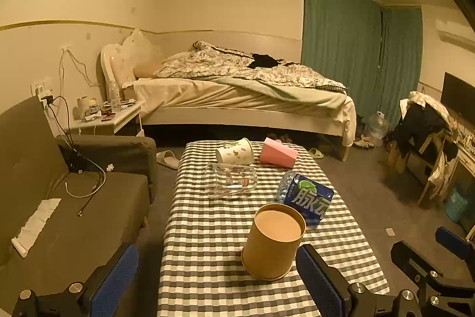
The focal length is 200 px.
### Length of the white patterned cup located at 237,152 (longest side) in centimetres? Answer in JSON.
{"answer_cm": 9.4}

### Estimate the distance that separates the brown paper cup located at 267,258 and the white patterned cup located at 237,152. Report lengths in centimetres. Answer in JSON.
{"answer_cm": 29.7}

